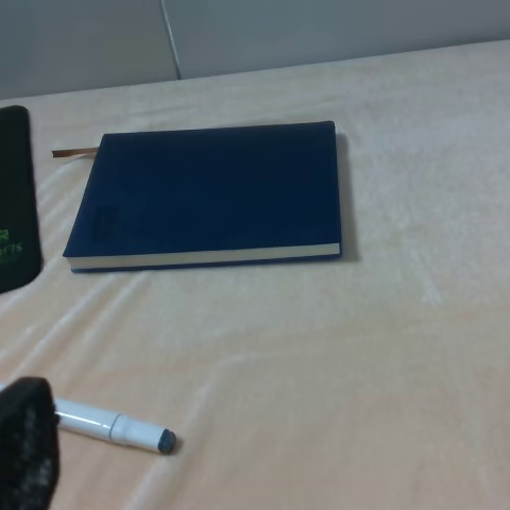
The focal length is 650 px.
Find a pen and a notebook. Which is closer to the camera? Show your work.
Pen: at (114, 427), depth: about 39.0 cm
Notebook: at (227, 196), depth: about 52.1 cm
Depths: 39.0 < 52.1
Answer: pen
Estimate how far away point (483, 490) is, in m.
0.358
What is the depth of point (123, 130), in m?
0.626
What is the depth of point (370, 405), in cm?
40.0
